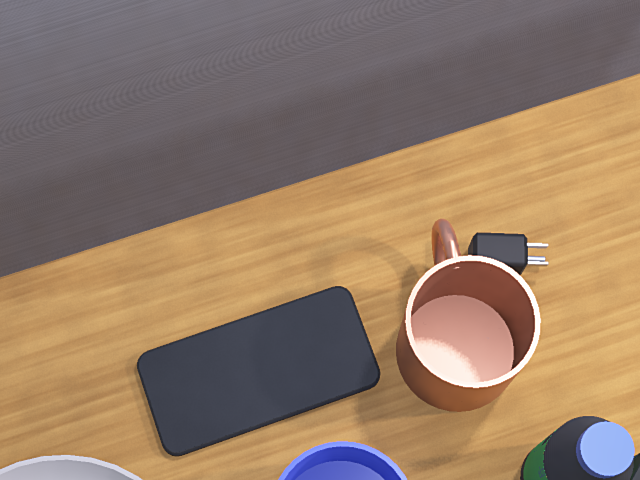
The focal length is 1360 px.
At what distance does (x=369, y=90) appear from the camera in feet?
5.323

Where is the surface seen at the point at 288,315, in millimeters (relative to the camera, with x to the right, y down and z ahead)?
(-21, 51, 925)

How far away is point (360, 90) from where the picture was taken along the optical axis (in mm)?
1613

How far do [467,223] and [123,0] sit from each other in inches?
16.87

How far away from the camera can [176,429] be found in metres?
0.903

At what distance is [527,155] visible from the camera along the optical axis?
38.10 inches

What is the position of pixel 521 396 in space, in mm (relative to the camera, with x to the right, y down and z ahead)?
(136, 106, 920)

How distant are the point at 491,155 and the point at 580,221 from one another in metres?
0.078

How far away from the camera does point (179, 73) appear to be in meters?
1.396

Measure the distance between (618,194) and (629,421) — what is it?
0.526 ft

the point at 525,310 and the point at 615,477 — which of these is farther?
the point at 525,310

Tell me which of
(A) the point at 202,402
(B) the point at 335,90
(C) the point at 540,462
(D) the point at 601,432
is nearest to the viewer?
(D) the point at 601,432

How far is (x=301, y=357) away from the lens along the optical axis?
917 mm

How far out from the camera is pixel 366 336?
3.027ft

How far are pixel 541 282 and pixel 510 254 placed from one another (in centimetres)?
4.5

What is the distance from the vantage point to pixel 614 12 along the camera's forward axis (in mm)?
1650

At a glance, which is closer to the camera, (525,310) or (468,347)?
(525,310)
